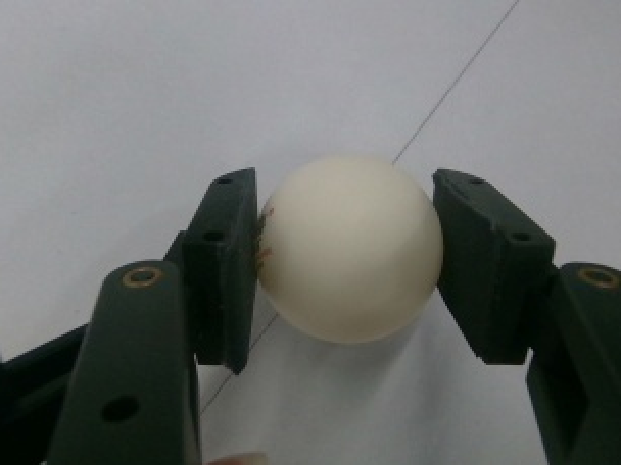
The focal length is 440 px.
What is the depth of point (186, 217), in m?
0.117
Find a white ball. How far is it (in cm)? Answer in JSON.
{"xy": [350, 237], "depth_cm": 7.3}
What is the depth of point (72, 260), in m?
0.111
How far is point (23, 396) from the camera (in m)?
0.066
